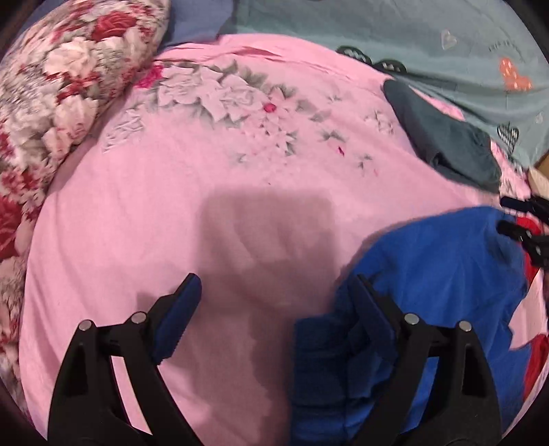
Question: Depth estimate for the spot at (180, 271), please. I need it in inches.
Answer: 4.8

Question: Work out how much farther the spot at (117, 186) lies from the camera than the spot at (199, 294) does. I need it in inches.
Answer: 1.3

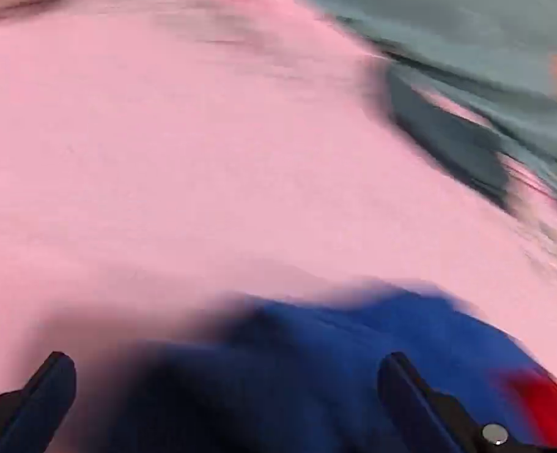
Question: Depth estimate for the spot at (296, 53), please. I need it in inches.
Answer: 17.0

Question: Work out how much farther the spot at (471, 70) lies from the camera than the spot at (281, 240) does. I need it in inches.
Answer: 13.3

